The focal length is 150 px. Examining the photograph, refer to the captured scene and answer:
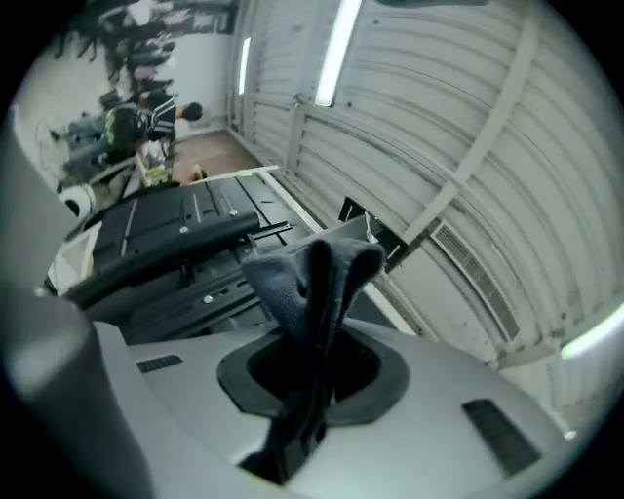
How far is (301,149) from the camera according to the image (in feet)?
6.991

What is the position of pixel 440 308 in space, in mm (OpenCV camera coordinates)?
(1094, 552, 1006)

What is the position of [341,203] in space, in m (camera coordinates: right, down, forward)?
(0.357, -0.578, 1.944)

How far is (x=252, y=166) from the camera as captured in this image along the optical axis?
8.062 feet

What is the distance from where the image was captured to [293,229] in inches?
19.48

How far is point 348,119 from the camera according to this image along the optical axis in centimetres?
134.5

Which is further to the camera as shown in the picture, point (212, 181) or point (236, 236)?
point (212, 181)

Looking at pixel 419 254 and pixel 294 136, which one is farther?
pixel 294 136

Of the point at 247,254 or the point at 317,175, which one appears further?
the point at 317,175

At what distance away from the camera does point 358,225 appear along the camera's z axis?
1.219 ft

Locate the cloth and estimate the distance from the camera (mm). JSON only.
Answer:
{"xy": [315, 277], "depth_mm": 72}

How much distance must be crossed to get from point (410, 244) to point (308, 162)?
1.862m

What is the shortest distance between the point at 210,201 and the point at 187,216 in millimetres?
76

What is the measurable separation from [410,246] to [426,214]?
1.091ft

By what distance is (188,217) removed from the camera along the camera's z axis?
10.79 inches

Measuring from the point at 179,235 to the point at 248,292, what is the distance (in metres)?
0.146

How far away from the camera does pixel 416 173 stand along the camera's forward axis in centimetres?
111.1

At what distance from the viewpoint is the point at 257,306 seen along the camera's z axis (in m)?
0.201
